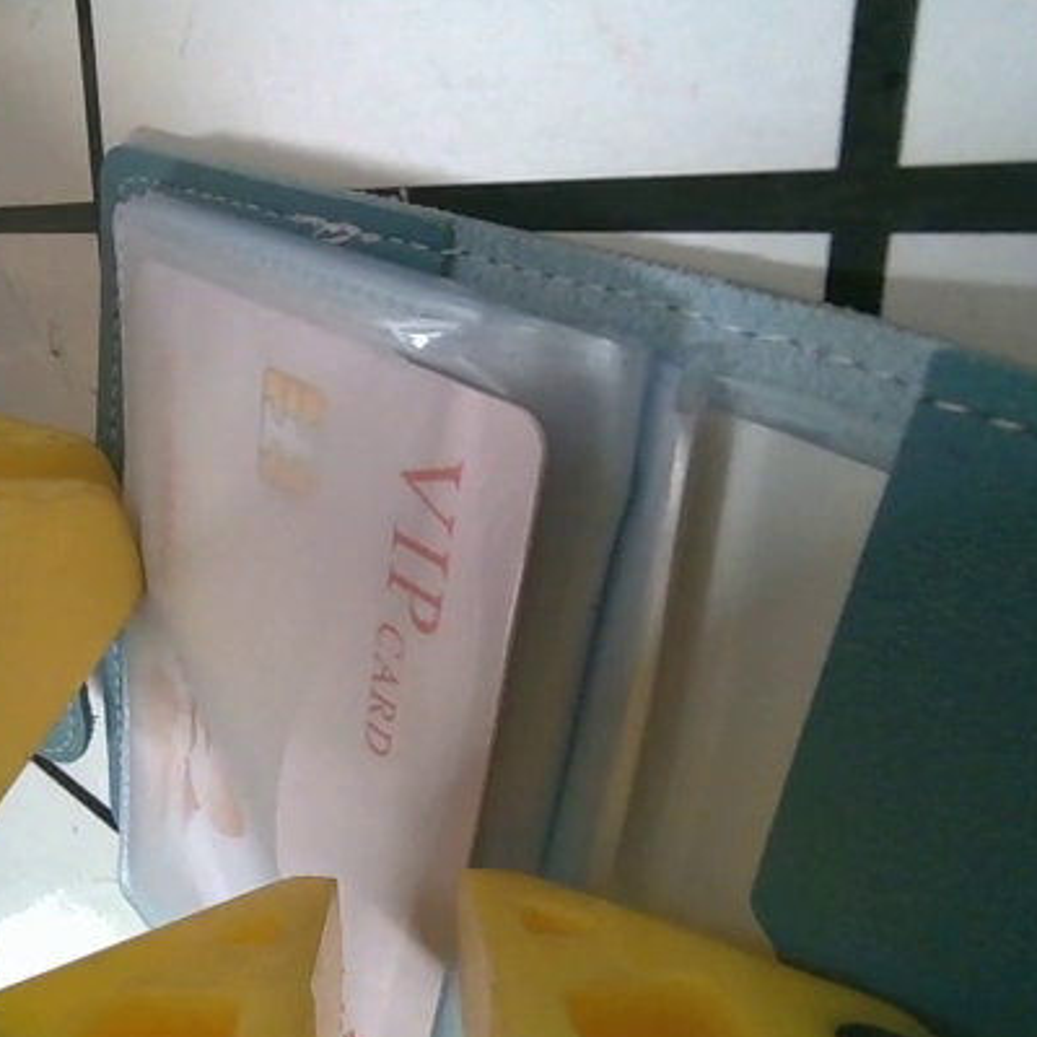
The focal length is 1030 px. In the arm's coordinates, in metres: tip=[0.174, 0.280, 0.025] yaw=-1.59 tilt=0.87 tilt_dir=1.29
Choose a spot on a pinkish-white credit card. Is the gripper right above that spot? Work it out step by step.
Pinkish-white credit card: pixel (330, 618)
Spot straight below the gripper: (423, 912)
Gap right in the picture ≈ -0.012 m
Gap up in the picture ≈ 0.026 m
Picture right, in the arm's axes = (cos(yaw), sin(yaw)) = (cos(-1.59), sin(-1.59)) = (-0.019, -1.000)
Picture up, in the arm's axes = (-sin(yaw), cos(yaw)) = (1.000, -0.019)
Move = gap right * picture right + gap up * picture up = -0.012 * (-0.019, -1.000) + 0.026 * (1.000, -0.019) = (0.026, 0.012) m
New position = tip + move = (0.174, 0.280) + (0.026, 0.012) = (0.200, 0.292) m
Distance to move = sqrt(0.026^2 + 0.012^2) = 0.029 m
Lined up (within 0.02 m)? 0.029 >= 0.02, so no
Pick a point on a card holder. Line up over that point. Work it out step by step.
Card holder: pixel (1027, 696)
Spot straight below the gripper: (423, 912)
Gap right in the picture ≈ 0.042 m
Gap up in the picture ≈ 0.032 m
Picture right, in the arm's axes = (cos(yaw), sin(yaw)) = (cos(-1.59), sin(-1.59)) = (-0.019, -1.000)
Picture up, in the arm's axes = (-sin(yaw), cos(yaw)) = (1.000, -0.019)
Move = gap right * picture right + gap up * picture up = 0.042 * (-0.019, -1.000) + 0.032 * (1.000, -0.019) = (0.031, -0.043) m
New position = tip + move = (0.174, 0.280) + (0.031, -0.043) = (0.205, 0.237) m
Distance to move = sqrt(0.031^2 + (-0.043)^2) = 0.053 m
Lined up before moving (within 0.02 m)? 0.053 >= 0.02, so no
